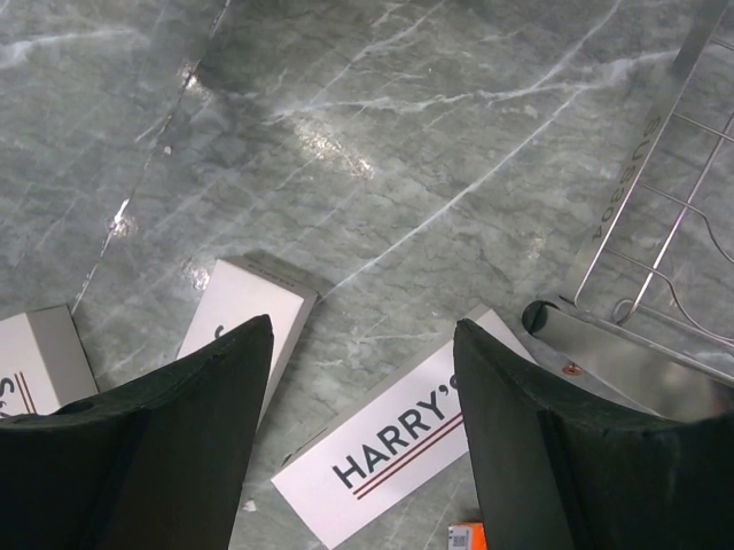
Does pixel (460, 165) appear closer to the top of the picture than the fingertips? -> Yes.
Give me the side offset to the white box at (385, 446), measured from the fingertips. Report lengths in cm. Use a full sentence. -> Measured left/right from the fingertips, the white box at (385, 446) sits 1.1 centimeters right.
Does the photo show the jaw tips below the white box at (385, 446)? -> No.
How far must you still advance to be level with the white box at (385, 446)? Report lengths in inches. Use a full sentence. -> The axial distance from the jaws to the white box at (385, 446) is 0.3 inches.
